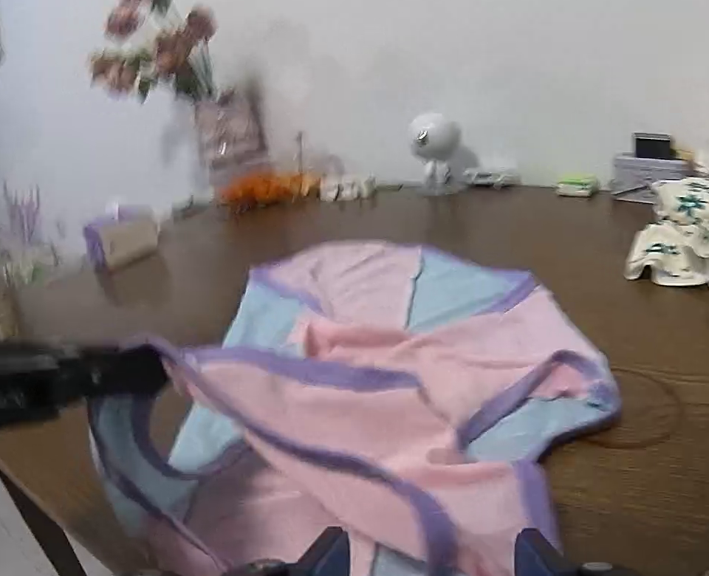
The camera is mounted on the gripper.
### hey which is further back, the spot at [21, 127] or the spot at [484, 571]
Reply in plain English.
Comparing the spot at [21, 127] with the spot at [484, 571], the object at greater depth is the spot at [21, 127].

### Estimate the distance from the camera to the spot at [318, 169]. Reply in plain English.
The spot at [318, 169] lies at roughly 110.0 cm from the camera.

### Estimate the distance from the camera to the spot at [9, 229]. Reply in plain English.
Along the camera's viewing axis, the spot at [9, 229] is 256.0 cm out.

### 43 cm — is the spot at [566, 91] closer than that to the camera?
Nope.

